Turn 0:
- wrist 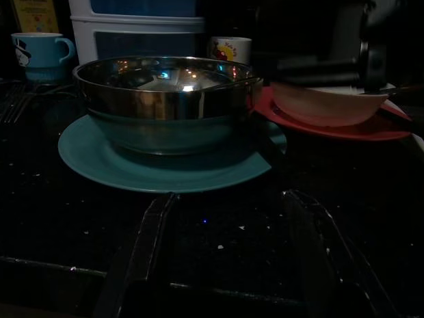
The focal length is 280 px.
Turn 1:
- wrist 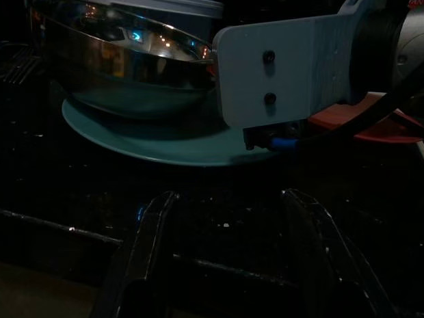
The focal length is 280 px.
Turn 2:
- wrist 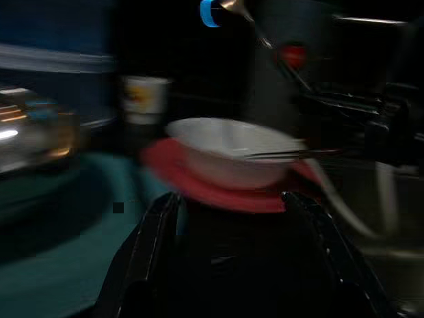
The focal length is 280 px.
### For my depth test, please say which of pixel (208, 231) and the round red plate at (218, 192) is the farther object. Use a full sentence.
Given pixel (208, 231) and the round red plate at (218, 192), the farther one from the lens is the round red plate at (218, 192).

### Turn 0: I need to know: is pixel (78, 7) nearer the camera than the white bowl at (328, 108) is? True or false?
False.

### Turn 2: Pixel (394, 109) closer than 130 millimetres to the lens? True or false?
False.

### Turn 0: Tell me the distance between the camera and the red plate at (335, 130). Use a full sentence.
The red plate at (335, 130) appears at a camera distance of 316 millimetres.

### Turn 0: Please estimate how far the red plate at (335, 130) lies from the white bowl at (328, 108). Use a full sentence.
Between the red plate at (335, 130) and the white bowl at (328, 108), the distance is 27 millimetres.

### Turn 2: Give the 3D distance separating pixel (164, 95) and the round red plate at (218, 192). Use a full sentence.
A straight line from pixel (164, 95) to the round red plate at (218, 192) would be 300 millimetres long.

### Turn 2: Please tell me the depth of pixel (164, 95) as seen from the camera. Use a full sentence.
The depth of pixel (164, 95) is 509 millimetres.

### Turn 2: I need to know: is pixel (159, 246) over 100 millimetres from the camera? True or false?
False.

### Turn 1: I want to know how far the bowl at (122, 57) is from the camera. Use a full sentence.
Along the camera's viewing axis, the bowl at (122, 57) is 187 millimetres out.

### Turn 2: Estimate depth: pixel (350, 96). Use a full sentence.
As far as I can tell, pixel (350, 96) is 204 millimetres from the camera.

